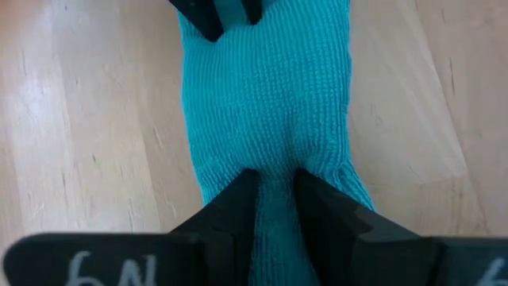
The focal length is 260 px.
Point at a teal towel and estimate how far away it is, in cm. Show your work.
Pixel: (267, 78)
Edges: (190, 151), (346, 132)
Span in pixels = √((346 - 190)² + (151 - 132)²) = 157 px
Actual span ≈ 6.7 cm
Distance from the camera = focal length · actual span / span in pixels = 260 · 6.7 / 157 = 11.1 cm
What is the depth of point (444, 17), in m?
0.099
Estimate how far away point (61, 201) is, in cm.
14.1
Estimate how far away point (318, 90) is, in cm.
10.3
